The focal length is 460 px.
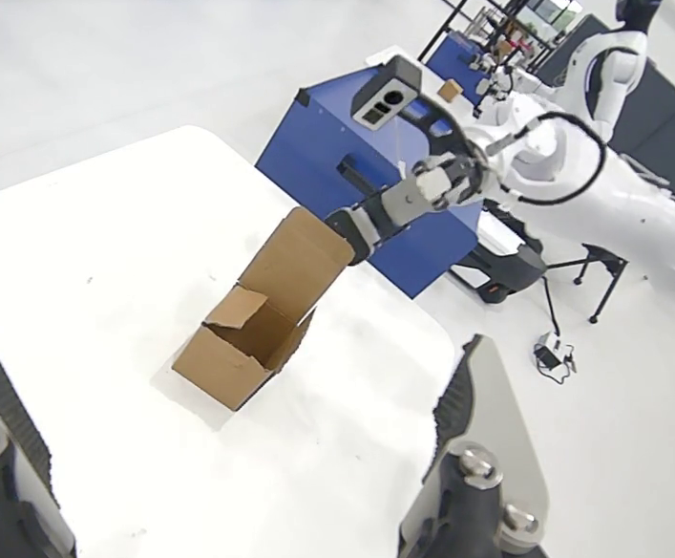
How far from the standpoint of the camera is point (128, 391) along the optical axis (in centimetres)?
39.7

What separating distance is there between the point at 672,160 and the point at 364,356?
5.219m

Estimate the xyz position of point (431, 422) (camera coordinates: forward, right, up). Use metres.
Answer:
(0.647, 0.126, -0.196)

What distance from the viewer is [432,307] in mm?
2497

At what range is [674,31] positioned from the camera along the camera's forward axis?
6230 millimetres

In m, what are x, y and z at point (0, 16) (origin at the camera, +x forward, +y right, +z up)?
(1.886, -1.536, 1.244)

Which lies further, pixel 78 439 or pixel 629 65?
pixel 629 65

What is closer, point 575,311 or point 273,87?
point 273,87

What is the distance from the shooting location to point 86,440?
1.122 feet

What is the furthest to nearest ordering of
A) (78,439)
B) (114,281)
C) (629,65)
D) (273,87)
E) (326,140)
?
(273,87), (629,65), (326,140), (114,281), (78,439)

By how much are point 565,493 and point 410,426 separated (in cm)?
191.7

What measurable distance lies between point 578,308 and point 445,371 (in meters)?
3.433

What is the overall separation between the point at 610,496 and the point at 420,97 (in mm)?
2549

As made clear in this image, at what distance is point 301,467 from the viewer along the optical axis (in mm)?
466

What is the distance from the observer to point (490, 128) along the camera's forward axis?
1.725ft

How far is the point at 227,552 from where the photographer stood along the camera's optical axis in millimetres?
359

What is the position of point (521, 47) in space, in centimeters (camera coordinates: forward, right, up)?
(402.7, 140.8, 179.5)

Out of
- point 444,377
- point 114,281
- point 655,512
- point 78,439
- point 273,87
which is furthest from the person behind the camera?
point 273,87

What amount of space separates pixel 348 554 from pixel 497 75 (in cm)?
245.5

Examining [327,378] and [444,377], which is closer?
[327,378]

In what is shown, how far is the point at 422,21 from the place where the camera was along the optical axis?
20.779ft

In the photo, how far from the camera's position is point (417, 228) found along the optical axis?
0.862 metres

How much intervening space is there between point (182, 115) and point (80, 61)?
535 millimetres
